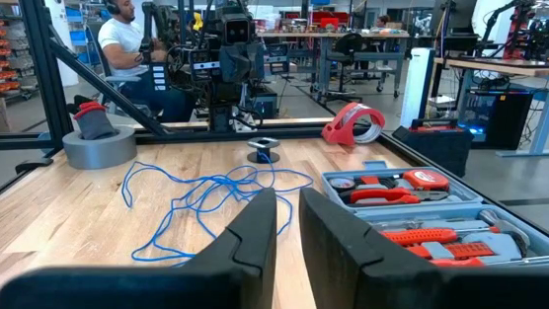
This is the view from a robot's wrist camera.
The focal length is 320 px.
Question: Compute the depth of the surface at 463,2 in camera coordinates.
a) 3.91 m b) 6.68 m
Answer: a

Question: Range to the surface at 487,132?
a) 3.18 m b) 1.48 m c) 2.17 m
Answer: a

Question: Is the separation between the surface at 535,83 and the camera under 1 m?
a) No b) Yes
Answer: a

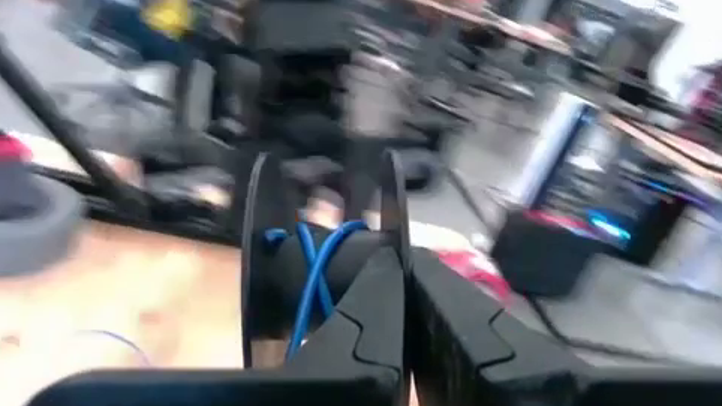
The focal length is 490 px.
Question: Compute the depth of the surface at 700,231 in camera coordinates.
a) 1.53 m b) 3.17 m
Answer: b

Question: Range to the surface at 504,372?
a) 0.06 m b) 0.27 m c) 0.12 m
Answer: a

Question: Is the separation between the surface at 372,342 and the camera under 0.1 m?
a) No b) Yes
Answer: b

